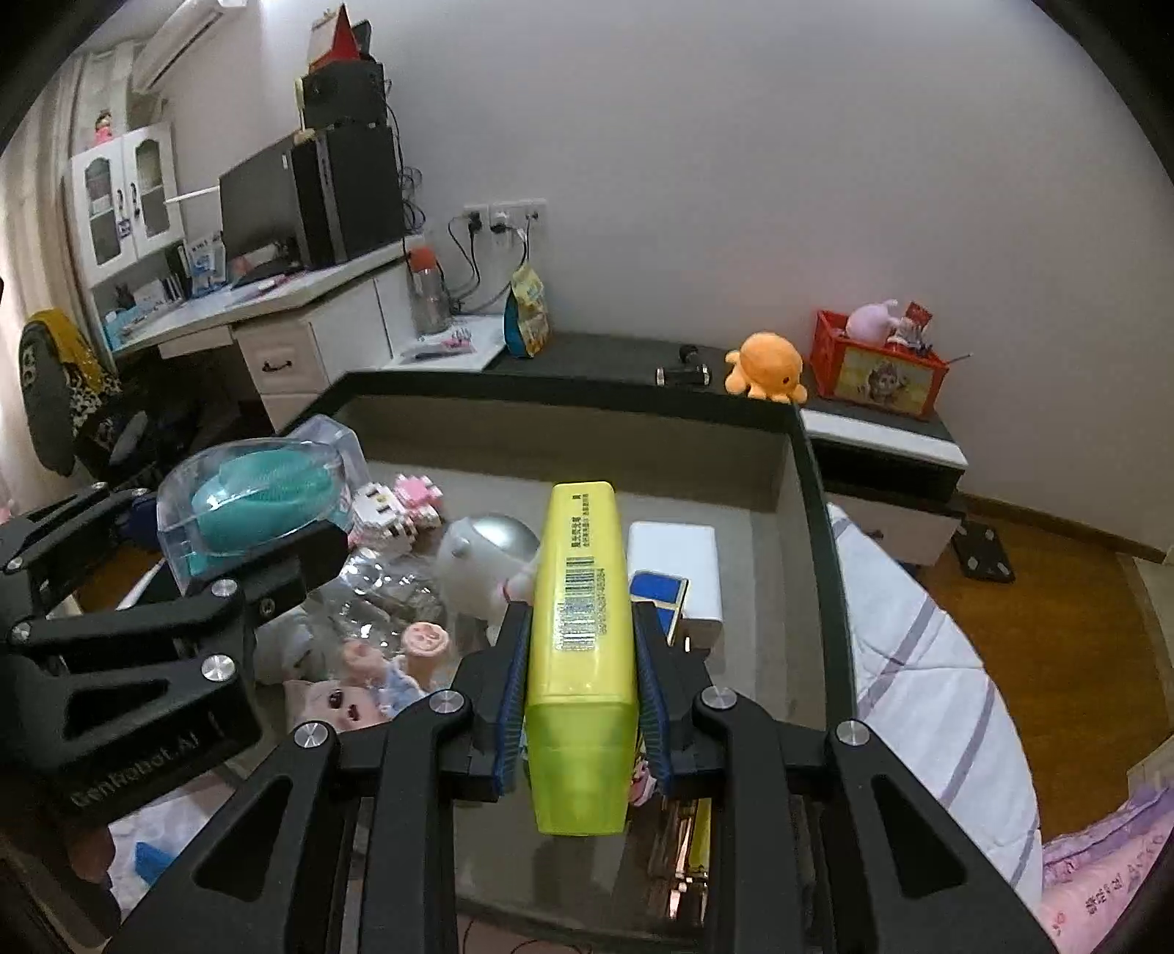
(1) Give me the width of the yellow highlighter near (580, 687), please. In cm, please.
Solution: about 2.4 cm
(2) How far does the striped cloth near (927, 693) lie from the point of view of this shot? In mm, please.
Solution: about 141 mm
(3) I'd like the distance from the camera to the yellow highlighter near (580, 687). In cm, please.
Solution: about 9.2 cm
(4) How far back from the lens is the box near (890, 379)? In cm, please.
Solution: about 84.2 cm
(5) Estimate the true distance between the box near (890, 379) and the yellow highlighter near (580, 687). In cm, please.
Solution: about 109.6 cm
